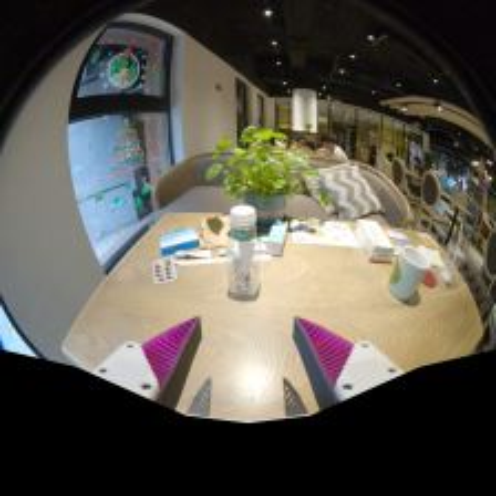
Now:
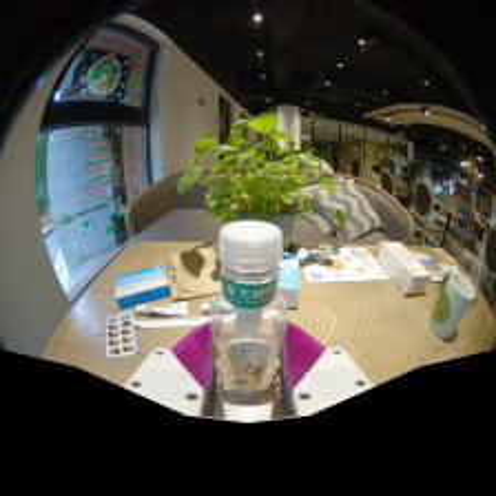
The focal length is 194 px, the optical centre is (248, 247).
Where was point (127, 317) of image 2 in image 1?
[169, 260]
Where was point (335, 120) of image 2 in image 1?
[352, 105]
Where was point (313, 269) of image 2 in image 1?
[299, 234]
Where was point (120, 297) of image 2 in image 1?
[164, 248]
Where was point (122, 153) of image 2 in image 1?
[146, 138]
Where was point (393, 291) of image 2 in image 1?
[360, 256]
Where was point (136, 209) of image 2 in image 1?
[162, 186]
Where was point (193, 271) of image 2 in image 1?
[215, 230]
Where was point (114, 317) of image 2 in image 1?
[158, 260]
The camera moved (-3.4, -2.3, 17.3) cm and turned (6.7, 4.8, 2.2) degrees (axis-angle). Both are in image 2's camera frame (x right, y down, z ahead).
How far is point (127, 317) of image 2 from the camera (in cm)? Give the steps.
In image 1: (169, 260)
Lens distortion: too large to triangulate
Depth by eye: about 25.5 cm
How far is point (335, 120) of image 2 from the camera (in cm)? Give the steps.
In image 1: (352, 105)
Lens distortion: too large to triangulate
Depth by eye: about 466.9 cm
